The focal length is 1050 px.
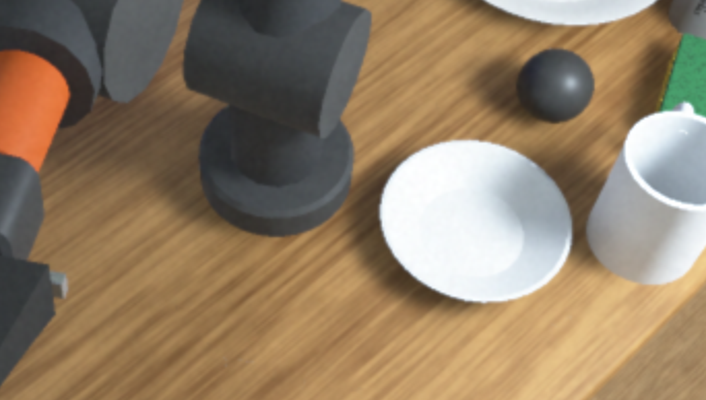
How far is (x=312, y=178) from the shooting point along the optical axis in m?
0.788

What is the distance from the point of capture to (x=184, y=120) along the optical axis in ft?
2.796

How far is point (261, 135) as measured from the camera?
0.729 m

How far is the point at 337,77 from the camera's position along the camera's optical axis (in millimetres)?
675

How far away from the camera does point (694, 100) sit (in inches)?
33.67

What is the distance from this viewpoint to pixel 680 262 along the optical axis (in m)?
0.778

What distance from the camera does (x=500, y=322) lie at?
77.4 centimetres

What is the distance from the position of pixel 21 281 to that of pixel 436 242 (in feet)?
1.432

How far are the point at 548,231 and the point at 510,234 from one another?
27 millimetres

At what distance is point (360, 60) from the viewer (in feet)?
2.387

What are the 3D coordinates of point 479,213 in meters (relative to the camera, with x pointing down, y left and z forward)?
(0.010, -0.096, 0.819)

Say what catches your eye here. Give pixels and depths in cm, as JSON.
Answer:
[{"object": "ball", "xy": [556, 85], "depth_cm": 83.0}]

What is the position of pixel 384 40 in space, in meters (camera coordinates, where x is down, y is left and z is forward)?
(-0.139, -0.027, 0.914)
